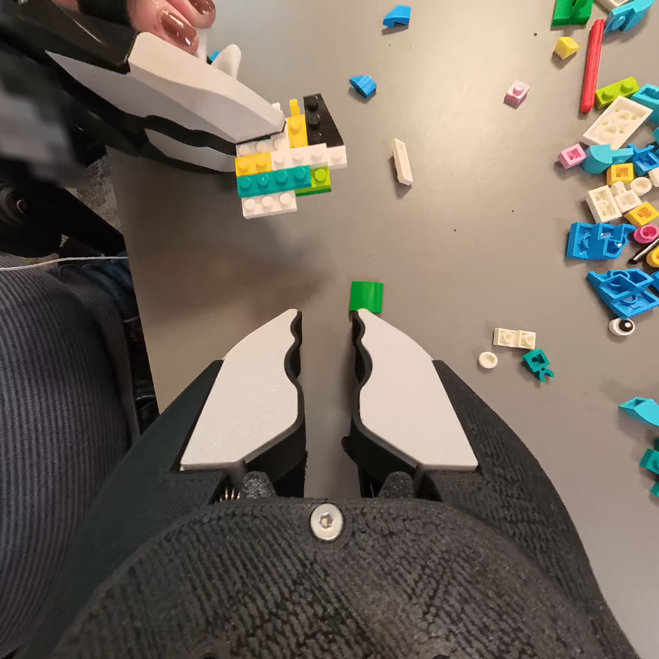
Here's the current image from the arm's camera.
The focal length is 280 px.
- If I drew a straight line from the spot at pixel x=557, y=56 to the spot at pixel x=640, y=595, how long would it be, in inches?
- Approx. 9.9in.
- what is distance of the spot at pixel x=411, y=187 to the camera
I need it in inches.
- Approx. 6.0in.
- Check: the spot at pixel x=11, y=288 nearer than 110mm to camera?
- No.
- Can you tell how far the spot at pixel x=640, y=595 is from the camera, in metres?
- Approx. 0.112m.
